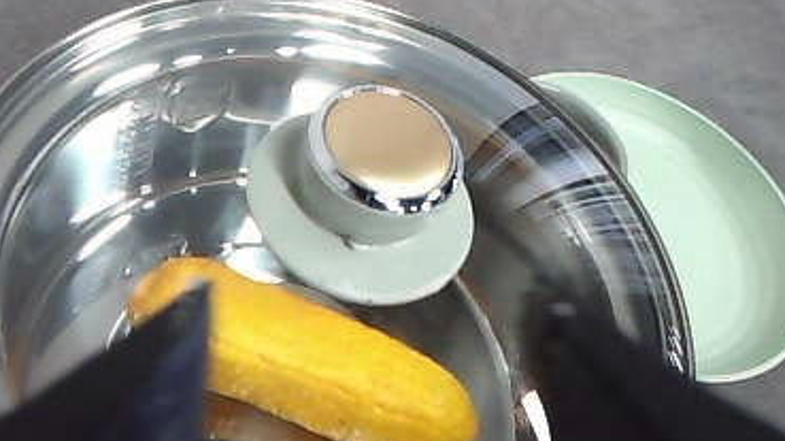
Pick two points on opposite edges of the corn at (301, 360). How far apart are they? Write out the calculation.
Actual size ≈ 12.4 cm
Edge pixels: (135, 293), (476, 432)
Size in the image = √((476 − 135)² + (432 − 293)²) = 368 px
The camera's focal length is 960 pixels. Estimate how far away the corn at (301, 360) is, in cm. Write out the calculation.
Depth = focal length × actual size / size in the image = 960 × 12.4 / 368 = 32.3 cm
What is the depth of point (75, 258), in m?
0.336
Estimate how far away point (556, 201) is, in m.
0.369
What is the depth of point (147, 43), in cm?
35.6
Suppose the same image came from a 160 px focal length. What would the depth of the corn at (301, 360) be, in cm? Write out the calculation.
Depth = focal length × actual size / size in the image = 160 × 12.4 / 368 = 5.4 cm
